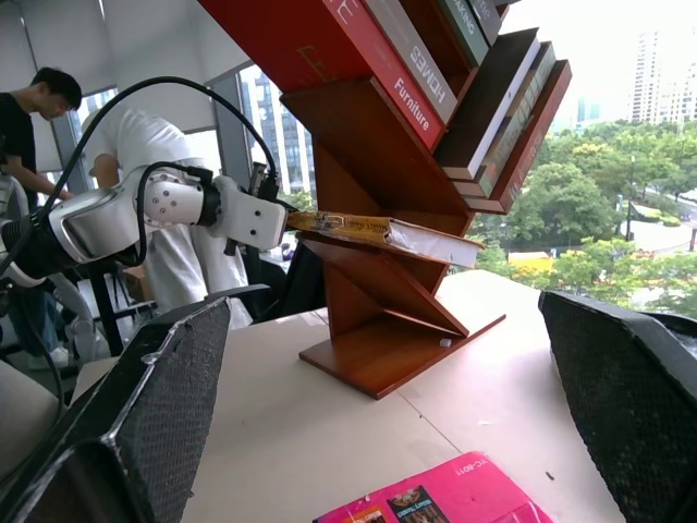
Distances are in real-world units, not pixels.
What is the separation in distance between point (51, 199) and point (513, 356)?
1.752 feet

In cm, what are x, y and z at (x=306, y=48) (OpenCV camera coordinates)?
(-3.4, -20.0, 40.1)

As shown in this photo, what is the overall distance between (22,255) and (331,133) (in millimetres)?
333

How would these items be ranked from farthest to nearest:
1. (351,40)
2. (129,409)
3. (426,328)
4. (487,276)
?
1. (487,276)
2. (426,328)
3. (351,40)
4. (129,409)

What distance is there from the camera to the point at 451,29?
0.46 meters

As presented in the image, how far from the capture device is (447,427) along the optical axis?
0.43 m

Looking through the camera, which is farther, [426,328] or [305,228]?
[426,328]

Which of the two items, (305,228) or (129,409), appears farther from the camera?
(305,228)

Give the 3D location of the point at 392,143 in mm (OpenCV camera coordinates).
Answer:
(54, -128, 468)

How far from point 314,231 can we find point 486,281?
474 mm

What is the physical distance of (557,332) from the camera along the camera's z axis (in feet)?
0.31

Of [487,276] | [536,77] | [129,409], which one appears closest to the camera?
[129,409]

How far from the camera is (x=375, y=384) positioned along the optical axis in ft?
1.65

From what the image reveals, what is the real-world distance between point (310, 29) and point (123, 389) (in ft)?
1.27

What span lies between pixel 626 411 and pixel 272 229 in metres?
0.37

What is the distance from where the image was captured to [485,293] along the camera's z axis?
76.2 cm

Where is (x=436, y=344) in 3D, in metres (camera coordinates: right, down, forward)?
(0.127, 0.114, 0.585)

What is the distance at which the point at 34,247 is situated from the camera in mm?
375

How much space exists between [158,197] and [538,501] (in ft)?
1.34

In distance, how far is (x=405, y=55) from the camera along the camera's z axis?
0.41 meters

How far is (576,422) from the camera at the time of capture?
0.283 ft

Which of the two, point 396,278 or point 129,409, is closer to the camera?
point 129,409

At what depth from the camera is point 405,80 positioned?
0.42 metres
